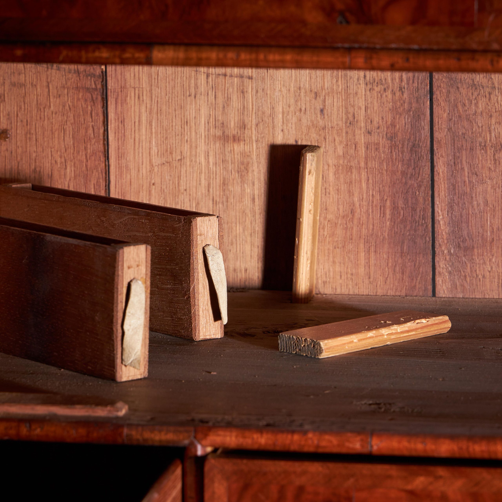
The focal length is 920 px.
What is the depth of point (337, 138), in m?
0.527
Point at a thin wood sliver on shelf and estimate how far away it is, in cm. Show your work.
Location: (363, 333)
Edges: (280, 345), (448, 321)
Size in pixels = √((448 − 280)² + (345 − 321)²) = 170 px
True size ≈ 8.0 cm
Depth = focal length × true size / size in pixels = 920 × 8.0 / 170 = 43.3 cm
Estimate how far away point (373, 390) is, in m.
0.379
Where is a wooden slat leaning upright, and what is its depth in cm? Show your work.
Location: (307, 224)
Edges: (301, 302), (312, 146)
Size in pixels = √((312 − 301)² + (302 − 146)²) = 156 px
True size ≈ 8.6 cm
Depth = focal length × true size / size in pixels = 920 × 8.6 / 156 = 50.7 cm
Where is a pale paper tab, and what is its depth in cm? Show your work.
Location: (134, 325)
Edges: (131, 365), (137, 279)
Size in pixels = √((137 − 131)² + (365 − 279)²) = 86 px
True size ≈ 3.6 cm
Depth = focal length × true size / size in pixels = 920 × 3.6 / 86 = 38.5 cm
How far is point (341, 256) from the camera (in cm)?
53.2
